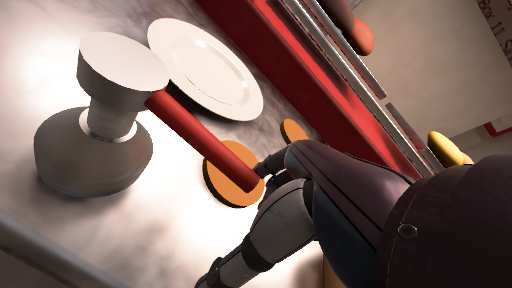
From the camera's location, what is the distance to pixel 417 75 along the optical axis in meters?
2.556

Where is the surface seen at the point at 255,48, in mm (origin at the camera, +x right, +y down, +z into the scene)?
(-2, -324, 613)

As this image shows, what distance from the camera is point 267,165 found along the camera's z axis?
0.487ft

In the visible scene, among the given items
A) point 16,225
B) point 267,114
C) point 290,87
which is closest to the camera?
point 16,225

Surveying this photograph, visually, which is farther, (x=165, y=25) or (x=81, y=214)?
(x=165, y=25)

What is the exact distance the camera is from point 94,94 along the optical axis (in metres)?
0.100

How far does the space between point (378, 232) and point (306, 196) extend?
2.9cm

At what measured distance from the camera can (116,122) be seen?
12.7 centimetres

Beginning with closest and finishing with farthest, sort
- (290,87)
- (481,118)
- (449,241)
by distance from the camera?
(449,241), (290,87), (481,118)

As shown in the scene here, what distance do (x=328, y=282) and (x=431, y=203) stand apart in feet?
1.084

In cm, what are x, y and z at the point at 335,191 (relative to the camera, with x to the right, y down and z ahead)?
(2.7, 1.6, 6.2)

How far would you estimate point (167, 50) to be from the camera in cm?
30.7

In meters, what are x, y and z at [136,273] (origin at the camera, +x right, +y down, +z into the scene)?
(-0.102, 0.111, 0.154)

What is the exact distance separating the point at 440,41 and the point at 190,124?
3.484 meters

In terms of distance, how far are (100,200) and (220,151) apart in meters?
0.132

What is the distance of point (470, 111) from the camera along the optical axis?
260.9 cm

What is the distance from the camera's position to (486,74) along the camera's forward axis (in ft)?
7.701

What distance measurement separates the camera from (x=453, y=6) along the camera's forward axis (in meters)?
2.110

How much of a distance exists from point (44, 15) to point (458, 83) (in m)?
3.834

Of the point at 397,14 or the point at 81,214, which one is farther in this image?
the point at 397,14

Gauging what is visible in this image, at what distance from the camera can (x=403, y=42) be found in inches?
94.76

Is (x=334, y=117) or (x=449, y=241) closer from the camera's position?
(x=449, y=241)

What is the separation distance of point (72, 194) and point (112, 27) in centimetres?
25.9
